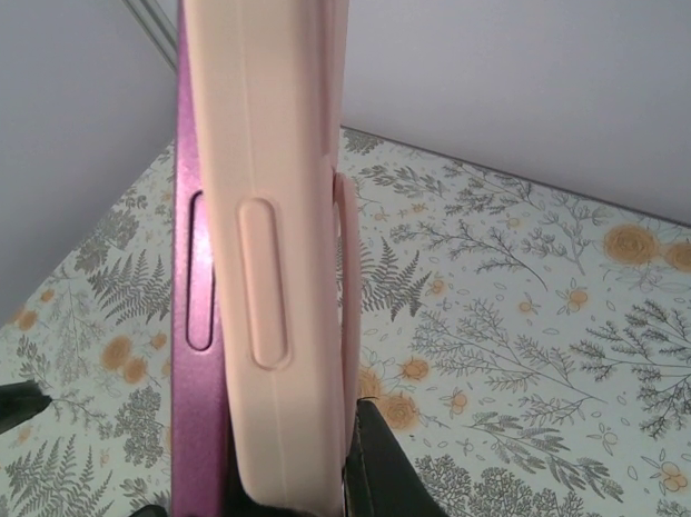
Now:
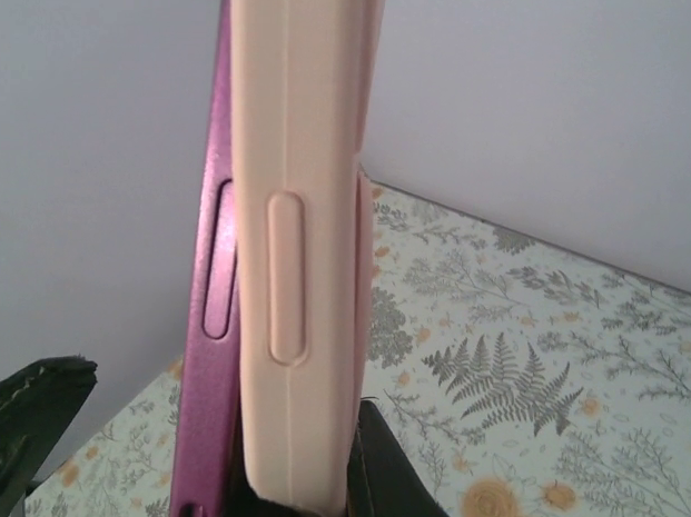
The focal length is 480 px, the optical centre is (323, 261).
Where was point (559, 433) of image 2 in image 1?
[412, 314]
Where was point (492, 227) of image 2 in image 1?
[343, 130]
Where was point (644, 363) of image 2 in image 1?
[480, 241]
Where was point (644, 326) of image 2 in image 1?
[480, 208]
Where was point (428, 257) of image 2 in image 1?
hidden
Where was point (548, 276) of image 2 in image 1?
[396, 172]
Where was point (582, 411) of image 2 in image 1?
[431, 292]
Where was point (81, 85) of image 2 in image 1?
out of view
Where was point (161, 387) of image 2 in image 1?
[6, 340]
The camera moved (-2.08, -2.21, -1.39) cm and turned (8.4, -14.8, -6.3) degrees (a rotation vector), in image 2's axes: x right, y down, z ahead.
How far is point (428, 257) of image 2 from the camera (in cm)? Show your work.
Match in image 1: hidden, so can't triangulate
Depth by eye ≈ 62.1 cm
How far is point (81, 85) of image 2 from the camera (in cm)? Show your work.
Match in image 1: out of view, so can't triangulate
Depth by eye ≈ 58.7 cm
